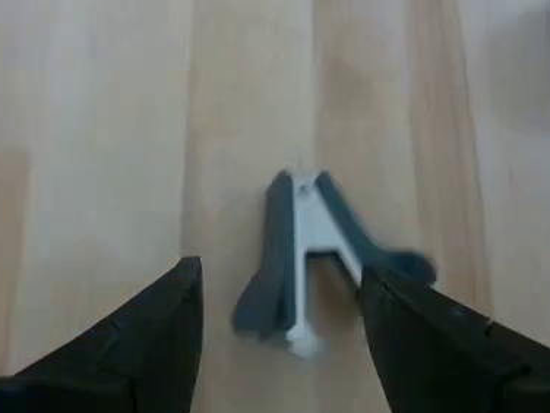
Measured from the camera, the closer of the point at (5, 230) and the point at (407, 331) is the point at (407, 331).
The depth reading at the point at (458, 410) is 6.9 cm.
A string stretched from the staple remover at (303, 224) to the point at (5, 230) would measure 9.5 cm.
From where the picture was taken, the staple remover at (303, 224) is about 15.8 cm away.
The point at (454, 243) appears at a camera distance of 21.8 cm.
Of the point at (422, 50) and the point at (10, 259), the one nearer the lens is the point at (10, 259).
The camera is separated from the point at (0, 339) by 13.4 cm.
